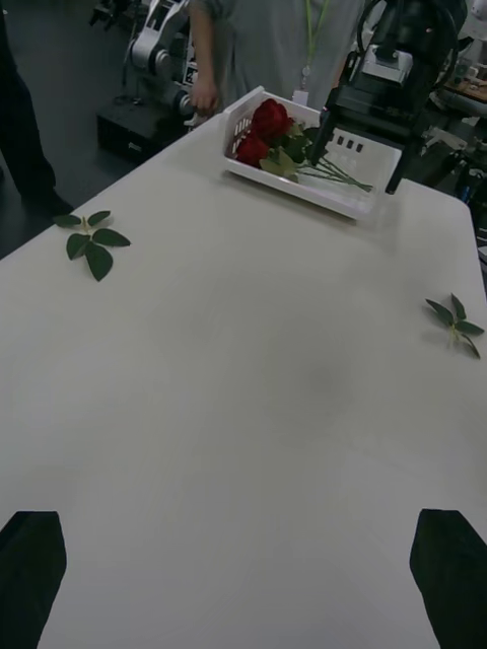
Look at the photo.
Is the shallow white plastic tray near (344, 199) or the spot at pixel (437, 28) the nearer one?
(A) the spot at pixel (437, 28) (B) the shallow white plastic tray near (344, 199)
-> A
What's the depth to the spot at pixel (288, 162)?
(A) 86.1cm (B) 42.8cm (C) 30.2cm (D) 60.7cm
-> A
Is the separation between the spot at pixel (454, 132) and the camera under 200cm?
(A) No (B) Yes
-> A
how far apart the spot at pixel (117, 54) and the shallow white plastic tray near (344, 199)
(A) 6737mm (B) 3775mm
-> B
